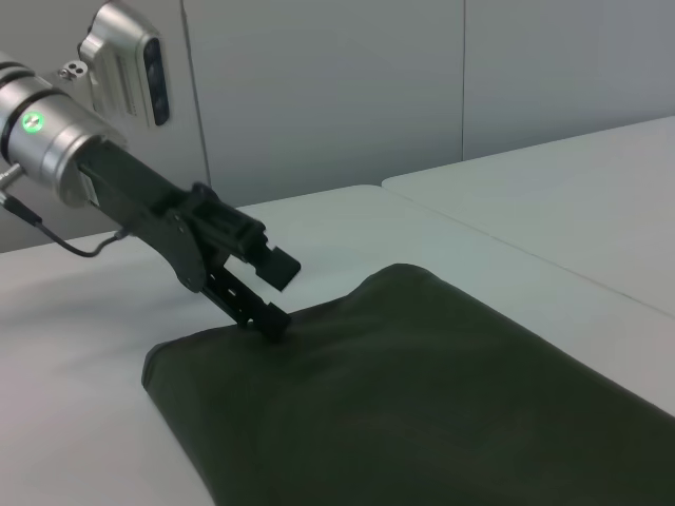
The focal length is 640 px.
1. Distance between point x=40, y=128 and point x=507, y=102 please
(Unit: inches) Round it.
Somewhere around 29 in.
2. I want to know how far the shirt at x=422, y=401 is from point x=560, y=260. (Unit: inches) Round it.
My estimate is 10 in.
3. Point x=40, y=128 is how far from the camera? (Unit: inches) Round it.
Somewhere near 18 in.
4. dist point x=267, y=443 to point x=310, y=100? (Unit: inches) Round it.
That's roughly 25 in.
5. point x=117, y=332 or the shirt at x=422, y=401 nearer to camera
The shirt at x=422, y=401 is closest.
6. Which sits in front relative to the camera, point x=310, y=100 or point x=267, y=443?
Point x=267, y=443 is the nearer one.
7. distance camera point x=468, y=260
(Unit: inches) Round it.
I'd say 24 in.
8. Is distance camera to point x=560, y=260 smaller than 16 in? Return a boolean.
false
